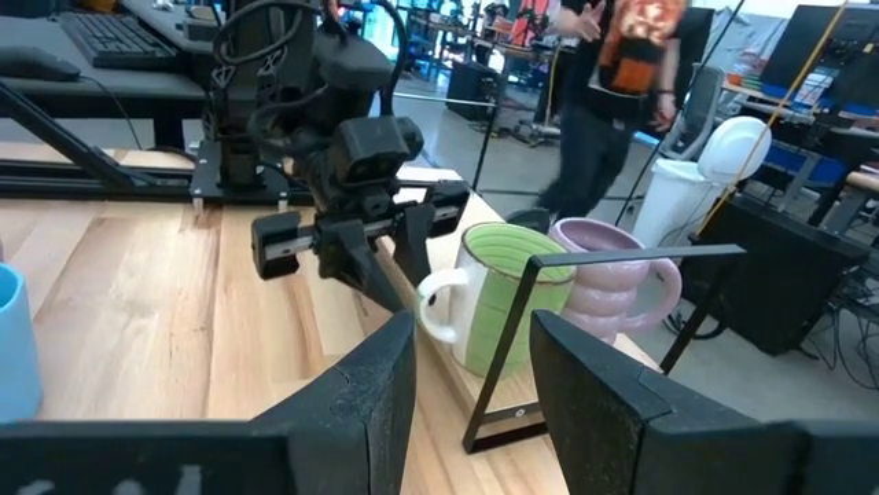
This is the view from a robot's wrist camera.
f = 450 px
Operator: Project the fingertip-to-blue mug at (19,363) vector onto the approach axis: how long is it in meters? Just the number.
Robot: 0.137
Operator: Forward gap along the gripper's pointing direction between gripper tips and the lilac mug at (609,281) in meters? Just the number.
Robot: 0.221
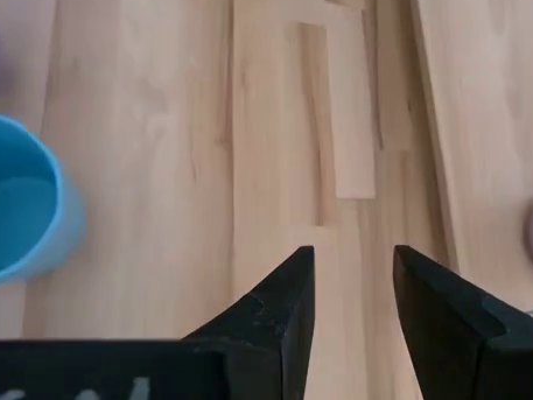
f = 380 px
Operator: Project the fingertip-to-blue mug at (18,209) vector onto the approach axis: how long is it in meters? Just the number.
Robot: 0.144
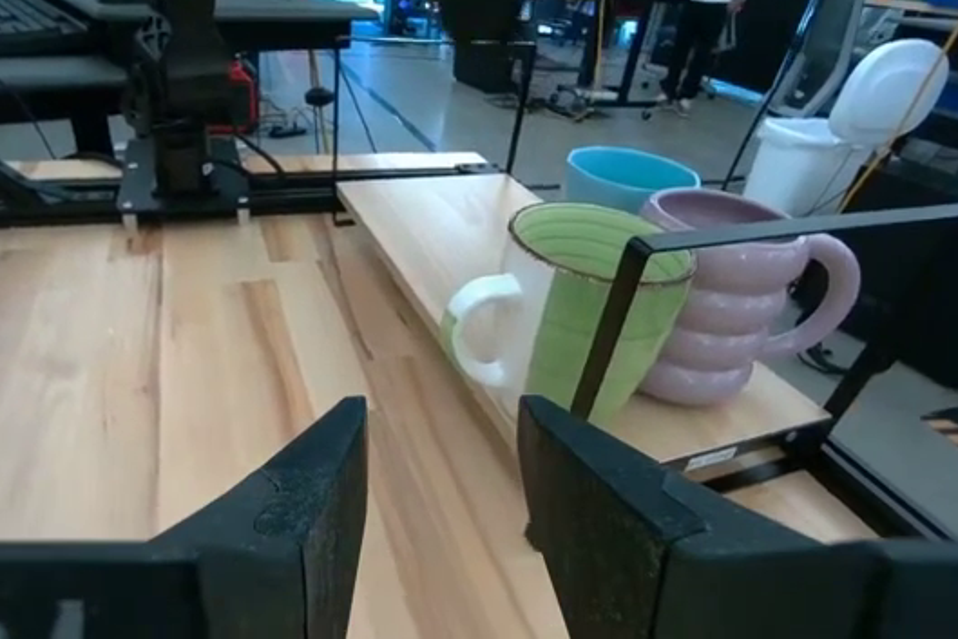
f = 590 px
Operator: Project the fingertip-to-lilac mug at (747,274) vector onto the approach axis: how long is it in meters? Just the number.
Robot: 0.182
